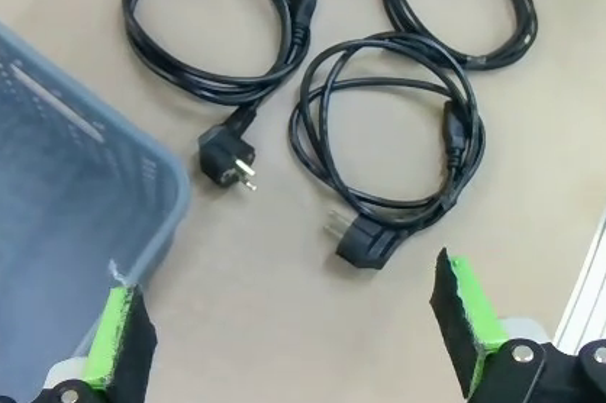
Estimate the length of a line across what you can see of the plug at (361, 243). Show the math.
True size ~ 3.5 cm
Edges: (354, 266), (370, 219)
Apparent size = sqrt((370 - 354)**2 + (266 - 219)**2) = 50 px
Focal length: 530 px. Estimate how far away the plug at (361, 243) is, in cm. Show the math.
Depth = focal length * true size / apparent size = 530 * 3.5 / 50 = 37.1 cm
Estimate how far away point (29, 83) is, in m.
0.296
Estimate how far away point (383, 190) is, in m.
0.408
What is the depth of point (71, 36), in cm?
39.9
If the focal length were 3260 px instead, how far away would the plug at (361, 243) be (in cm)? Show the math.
Depth = focal length * true size / apparent size = 3260 * 3.5 / 50 = 228.2 cm
